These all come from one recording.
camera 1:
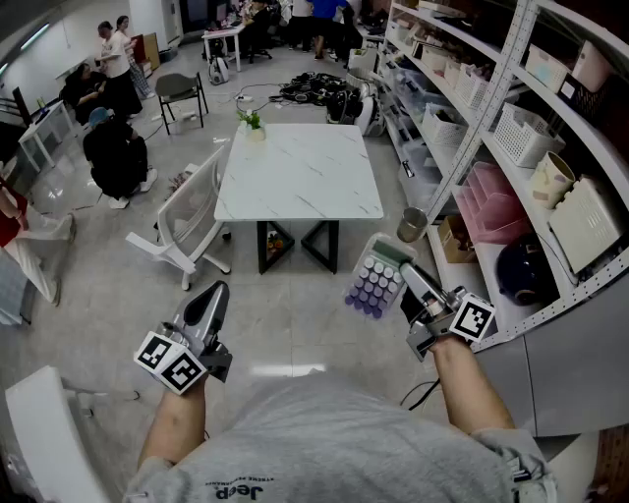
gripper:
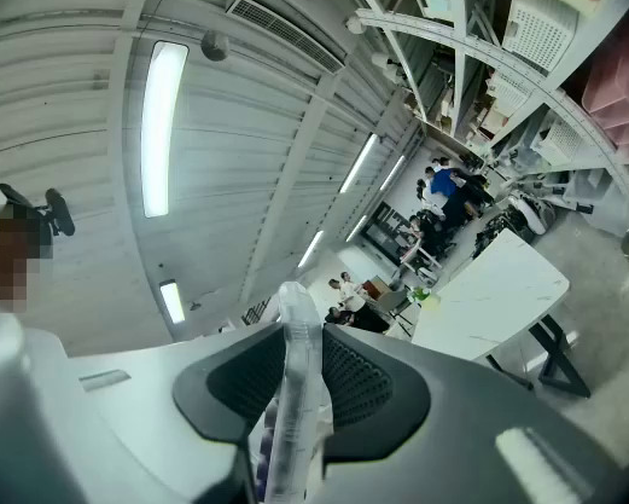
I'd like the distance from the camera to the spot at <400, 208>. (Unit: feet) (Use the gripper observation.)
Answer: Close to 17.4 ft.
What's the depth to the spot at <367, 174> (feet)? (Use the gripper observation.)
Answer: It's 15.1 ft away.
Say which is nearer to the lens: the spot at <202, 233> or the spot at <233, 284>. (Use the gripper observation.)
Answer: The spot at <202, 233>.
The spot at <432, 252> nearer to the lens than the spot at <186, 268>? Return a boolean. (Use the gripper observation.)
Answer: False
